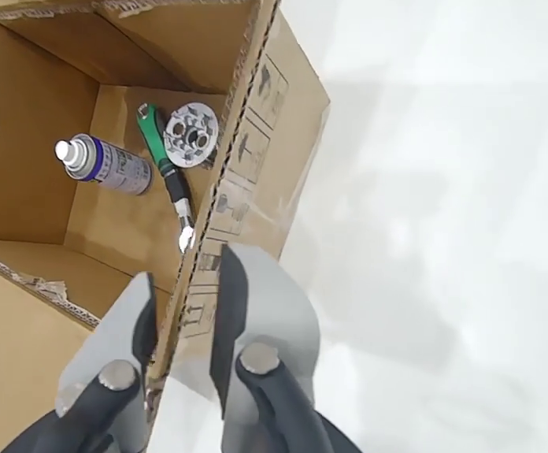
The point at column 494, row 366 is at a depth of 0.311 m.
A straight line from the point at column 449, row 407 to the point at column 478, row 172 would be 0.186 m long.
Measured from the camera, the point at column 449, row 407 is 0.317 m away.
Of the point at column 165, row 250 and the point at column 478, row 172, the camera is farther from the point at column 165, row 250.
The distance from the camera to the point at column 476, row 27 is 0.336 m.
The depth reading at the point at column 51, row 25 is 0.318 m.
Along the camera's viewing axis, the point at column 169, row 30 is 0.296 m out.
